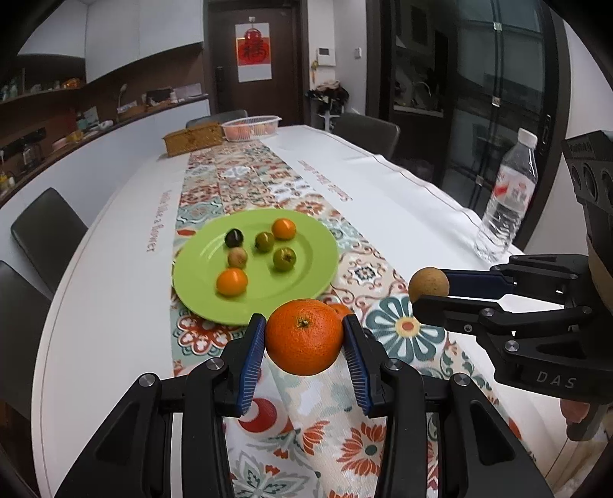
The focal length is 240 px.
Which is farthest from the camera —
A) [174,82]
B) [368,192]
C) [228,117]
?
[174,82]

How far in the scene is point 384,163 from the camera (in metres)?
0.617

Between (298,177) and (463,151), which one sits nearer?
(298,177)

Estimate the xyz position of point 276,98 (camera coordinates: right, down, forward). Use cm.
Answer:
(-28.1, -163.1, 196.7)

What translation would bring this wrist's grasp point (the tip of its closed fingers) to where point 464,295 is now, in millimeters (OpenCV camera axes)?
(108, -11, 1)

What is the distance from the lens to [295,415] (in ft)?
0.555

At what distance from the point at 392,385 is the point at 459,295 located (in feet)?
0.331

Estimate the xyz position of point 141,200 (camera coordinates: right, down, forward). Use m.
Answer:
(-0.432, -0.158, 0.508)

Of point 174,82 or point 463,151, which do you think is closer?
point 463,151

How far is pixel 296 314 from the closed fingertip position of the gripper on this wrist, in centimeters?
2.4

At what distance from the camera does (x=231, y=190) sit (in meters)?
0.494

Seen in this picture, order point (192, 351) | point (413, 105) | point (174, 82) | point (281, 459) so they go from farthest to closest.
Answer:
point (413, 105) > point (174, 82) > point (192, 351) > point (281, 459)

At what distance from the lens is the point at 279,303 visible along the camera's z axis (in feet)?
0.794

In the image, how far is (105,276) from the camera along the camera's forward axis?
0.297m

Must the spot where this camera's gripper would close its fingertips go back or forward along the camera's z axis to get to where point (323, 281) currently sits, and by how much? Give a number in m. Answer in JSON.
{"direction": "forward", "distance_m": 0.128}

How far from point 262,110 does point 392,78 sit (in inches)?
50.68

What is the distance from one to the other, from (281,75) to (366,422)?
102.18 inches

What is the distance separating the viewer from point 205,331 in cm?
23.2

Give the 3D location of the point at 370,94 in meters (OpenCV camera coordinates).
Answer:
(0.542, -1.351, 1.520)

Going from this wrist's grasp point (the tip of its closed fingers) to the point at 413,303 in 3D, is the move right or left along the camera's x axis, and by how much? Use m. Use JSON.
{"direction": "right", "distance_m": 0.065}

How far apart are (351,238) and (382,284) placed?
95mm

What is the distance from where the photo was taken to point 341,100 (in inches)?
69.45

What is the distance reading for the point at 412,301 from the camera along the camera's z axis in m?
0.136

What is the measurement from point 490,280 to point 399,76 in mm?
2945

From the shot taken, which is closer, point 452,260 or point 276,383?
point 276,383

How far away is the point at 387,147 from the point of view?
651 mm

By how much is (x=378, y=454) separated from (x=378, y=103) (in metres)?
2.115
